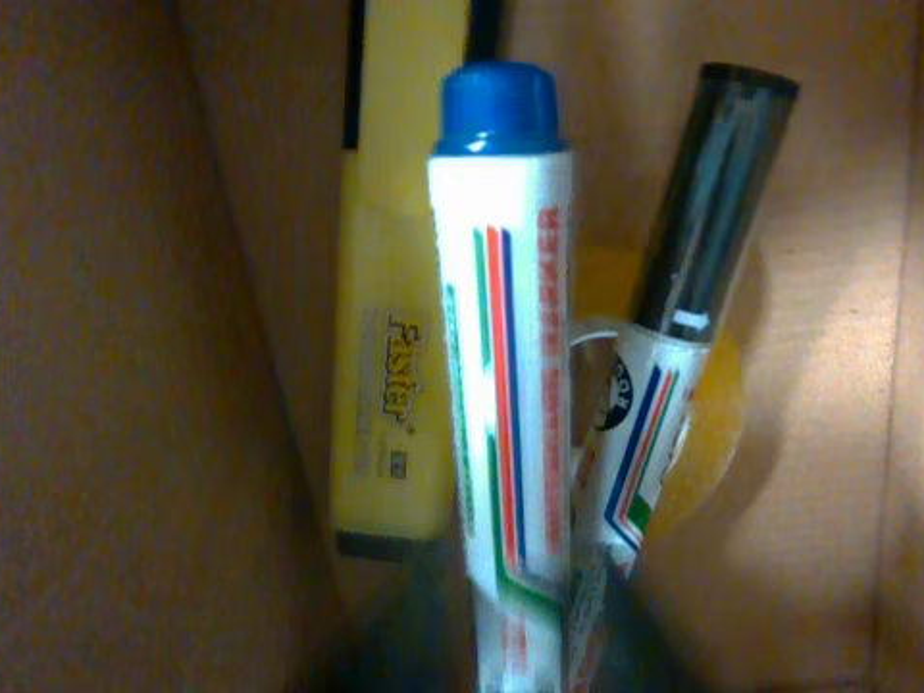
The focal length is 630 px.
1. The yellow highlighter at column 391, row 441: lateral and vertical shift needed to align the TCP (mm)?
left: 26 and up: 1
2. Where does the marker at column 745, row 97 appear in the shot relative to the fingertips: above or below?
above
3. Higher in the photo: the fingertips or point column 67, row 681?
the fingertips
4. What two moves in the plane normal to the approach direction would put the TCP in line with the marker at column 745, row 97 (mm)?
right: 27 and up: 67
